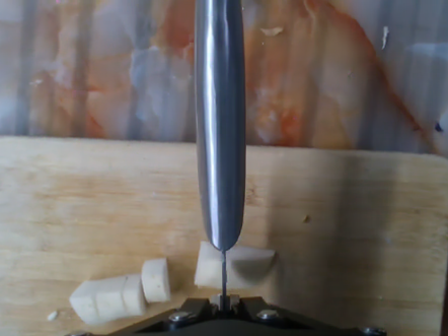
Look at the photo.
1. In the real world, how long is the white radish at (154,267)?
About 2.7 centimeters.
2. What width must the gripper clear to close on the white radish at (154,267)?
About 1.6 centimeters.
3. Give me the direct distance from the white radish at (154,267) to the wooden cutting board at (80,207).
About 6.6 centimeters.
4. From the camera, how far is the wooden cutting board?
About 31.1 centimeters.
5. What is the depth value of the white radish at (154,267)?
About 29.7 centimeters.
